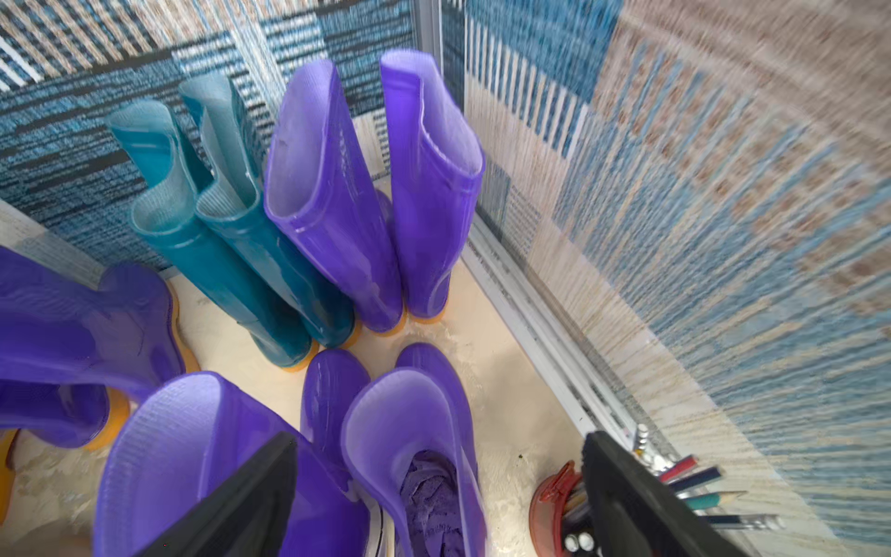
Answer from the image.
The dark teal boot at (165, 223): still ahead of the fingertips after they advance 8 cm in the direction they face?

yes

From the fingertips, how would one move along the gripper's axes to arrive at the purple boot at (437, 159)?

Travel 0.4 cm left, 5.8 cm up and 16.9 cm forward.

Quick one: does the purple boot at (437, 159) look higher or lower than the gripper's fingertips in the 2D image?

The purple boot at (437, 159) is higher in the 2D image.

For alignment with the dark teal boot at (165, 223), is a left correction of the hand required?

yes

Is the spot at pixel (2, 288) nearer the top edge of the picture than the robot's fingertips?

Yes.

